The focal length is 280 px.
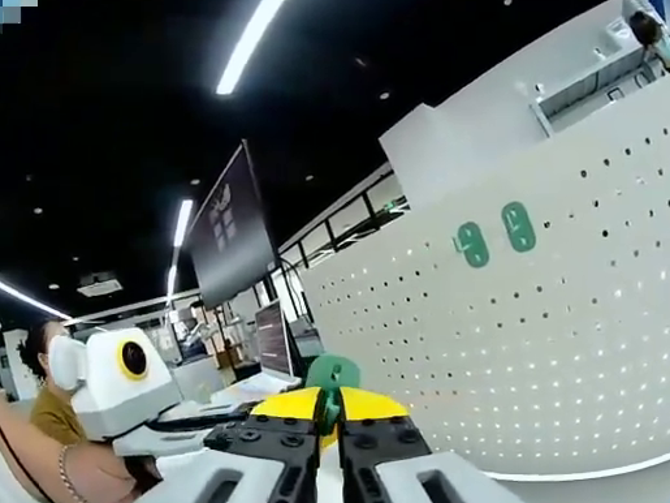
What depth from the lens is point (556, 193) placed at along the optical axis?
17.3cm

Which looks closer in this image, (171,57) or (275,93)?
(171,57)

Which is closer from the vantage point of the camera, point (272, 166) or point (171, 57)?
point (171, 57)

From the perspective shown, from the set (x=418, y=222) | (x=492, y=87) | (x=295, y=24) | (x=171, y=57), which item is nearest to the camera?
(x=418, y=222)

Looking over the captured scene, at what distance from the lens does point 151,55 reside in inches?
47.86

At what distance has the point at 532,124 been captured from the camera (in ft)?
6.014

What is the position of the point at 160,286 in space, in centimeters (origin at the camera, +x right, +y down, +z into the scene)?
(-360.1, 69.5, 485.3)

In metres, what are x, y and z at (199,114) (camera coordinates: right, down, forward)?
(-1.157, -1.203, 1.965)

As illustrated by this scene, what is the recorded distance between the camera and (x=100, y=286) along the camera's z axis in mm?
3809

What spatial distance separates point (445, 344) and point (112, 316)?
6750mm

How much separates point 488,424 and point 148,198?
351.0cm

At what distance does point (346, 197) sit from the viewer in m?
4.405

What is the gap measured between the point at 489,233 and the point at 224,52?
213.2 cm

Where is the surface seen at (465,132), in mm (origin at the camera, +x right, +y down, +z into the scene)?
(1329, -1215, 2397)

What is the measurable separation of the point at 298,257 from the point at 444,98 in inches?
154.79

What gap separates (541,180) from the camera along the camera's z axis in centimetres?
18.1

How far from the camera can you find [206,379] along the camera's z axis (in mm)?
3569

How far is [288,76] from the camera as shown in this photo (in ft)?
6.561

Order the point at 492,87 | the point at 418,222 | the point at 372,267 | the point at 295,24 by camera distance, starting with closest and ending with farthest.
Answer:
the point at 418,222
the point at 372,267
the point at 295,24
the point at 492,87

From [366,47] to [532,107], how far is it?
4.706ft

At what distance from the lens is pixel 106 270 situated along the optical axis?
364.1cm

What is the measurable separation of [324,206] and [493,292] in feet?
14.532

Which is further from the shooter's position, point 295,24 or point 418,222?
point 295,24
